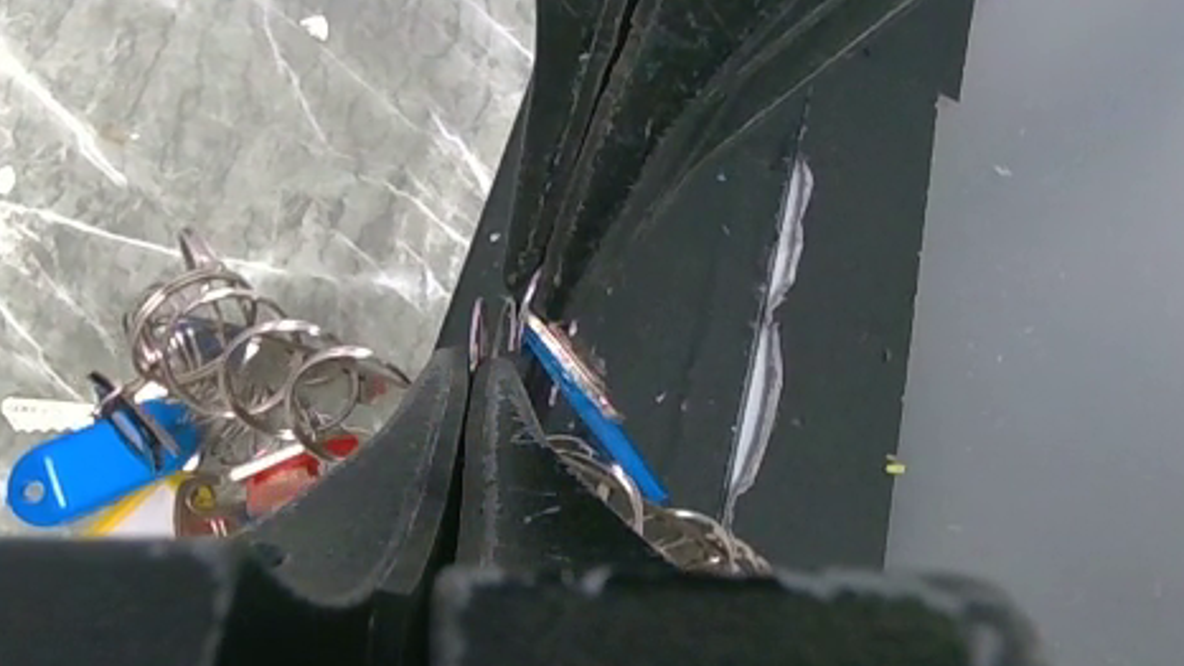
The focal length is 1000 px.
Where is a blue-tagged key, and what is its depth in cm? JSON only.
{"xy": [77, 474], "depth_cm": 25.6}
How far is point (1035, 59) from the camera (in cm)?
40.0
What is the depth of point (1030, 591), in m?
0.32
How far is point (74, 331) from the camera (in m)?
0.28
